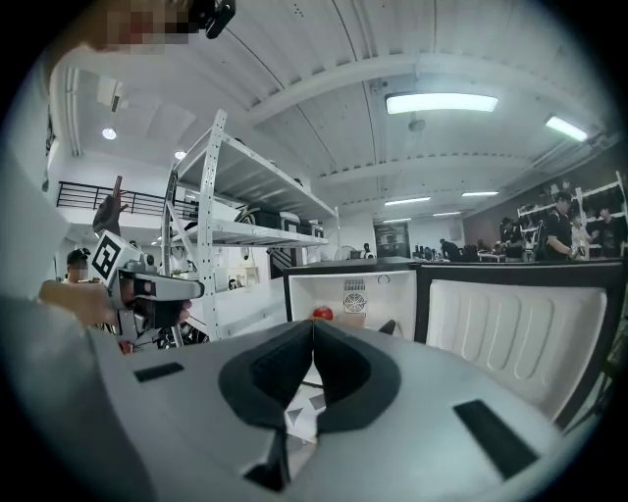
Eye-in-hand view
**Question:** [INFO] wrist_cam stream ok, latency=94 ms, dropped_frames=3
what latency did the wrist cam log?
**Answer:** The wrist cam logged a latency of 94 ms.

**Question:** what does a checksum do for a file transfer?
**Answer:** It lets you check that the data arrived without being corrupted.

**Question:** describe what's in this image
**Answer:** A fisheye view from a gripper facing an open white-lined compartment with a red item inside, in a workshop-like room with metal shelving, people in the background and another handheld device with a square marker on the left.

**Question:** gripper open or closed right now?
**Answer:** Closed, tips touching

**Question:** Please compare the spot at pixel (429, 308) and the red fruit seen at (324, 313) and say which is nearer to the camera.
**Answer:** the spot at pixel (429, 308)

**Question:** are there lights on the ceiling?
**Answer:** Yes, there are several lights on the ceiling.

